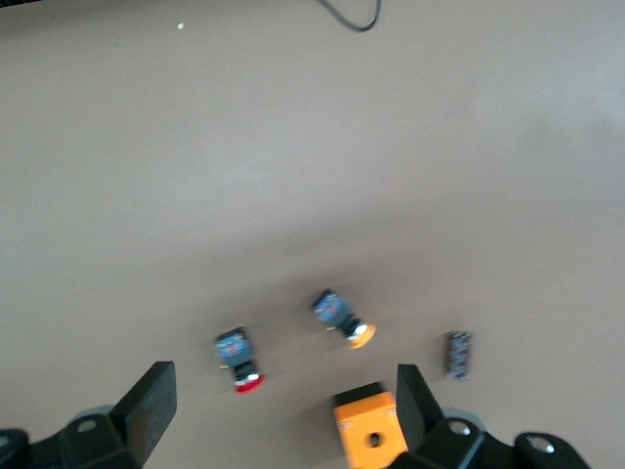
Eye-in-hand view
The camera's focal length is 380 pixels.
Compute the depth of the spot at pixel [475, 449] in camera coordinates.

Approx. 0.096 m.

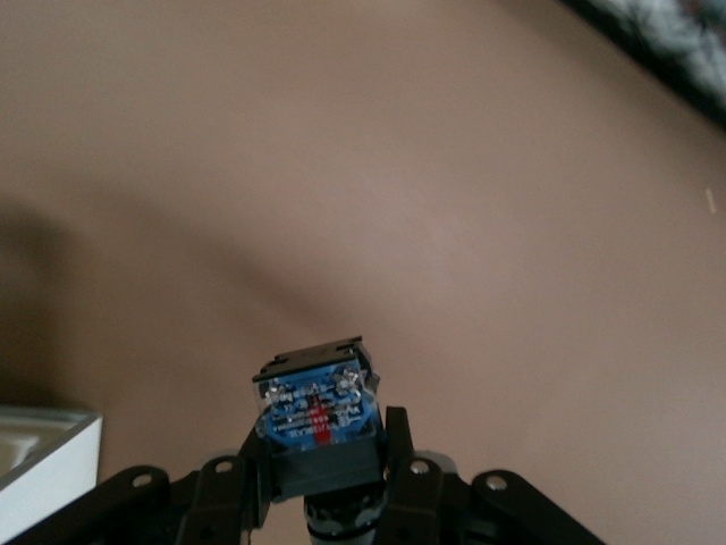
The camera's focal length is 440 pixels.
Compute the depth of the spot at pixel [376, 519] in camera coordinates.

Approx. 0.134 m.

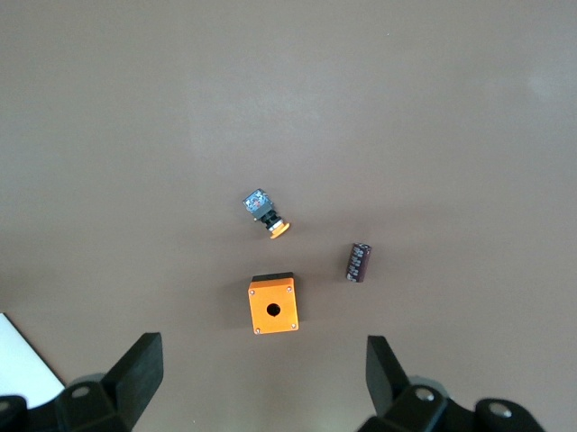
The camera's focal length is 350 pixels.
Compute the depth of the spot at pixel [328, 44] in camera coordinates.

Approx. 0.545 m.

